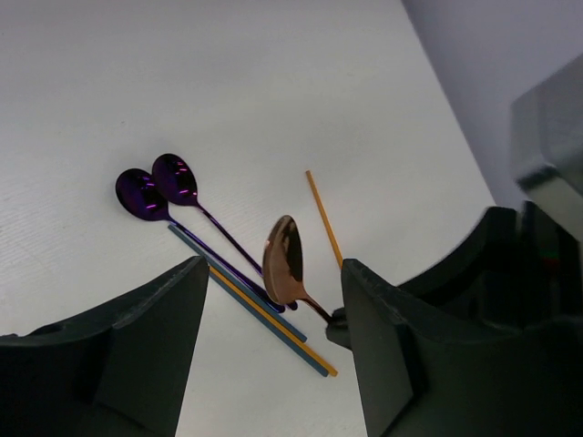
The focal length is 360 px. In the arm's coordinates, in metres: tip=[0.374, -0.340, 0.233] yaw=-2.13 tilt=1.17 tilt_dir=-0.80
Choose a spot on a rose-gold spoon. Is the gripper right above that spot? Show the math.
Rose-gold spoon: at (282, 254)
Spot straight below the gripper: (262, 267)
Error right in the picture ≈ 0.012 m
Error up in the picture ≈ 0.007 m
Picture right, in the arm's axes = (cos(yaw), sin(yaw)) = (cos(-2.13), sin(-2.13)) = (-0.531, -0.848)
Picture up, in the arm's axes = (-sin(yaw), cos(yaw)) = (0.848, -0.531)
Move = error right * picture right + error up * picture up = 0.012 * (-0.531, -0.848) + 0.007 * (0.848, -0.531) = (0.000, -0.014) m
Goal = tip + move = (0.374, -0.340) + (0.000, -0.014) = (0.374, -0.354) m
Distance to move = sqrt(0.000^2 + (-0.014)^2) = 0.014 m
Lined up (within 0.02 m)? 0.014 < 0.02, so yes
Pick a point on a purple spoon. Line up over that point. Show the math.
Purple spoon: at (138, 196)
Spot straight below the gripper: (262, 267)
Error right in the picture ≈ -0.039 m
Error up in the picture ≈ 0.075 m
Picture right, in the arm's axes = (cos(yaw), sin(yaw)) = (cos(-2.13), sin(-2.13)) = (-0.531, -0.848)
Picture up, in the arm's axes = (-sin(yaw), cos(yaw)) = (0.848, -0.531)
Move = error right * picture right + error up * picture up = -0.039 * (-0.531, -0.848) + 0.075 * (0.848, -0.531) = (0.084, -0.007) m
Goal = tip + move = (0.374, -0.340) + (0.084, -0.007) = (0.458, -0.347) m
Distance to move = sqrt(0.084^2 + (-0.007)^2) = 0.084 m
Lined up to begin with (within 0.02 m)? 0.084 >= 0.02, so no
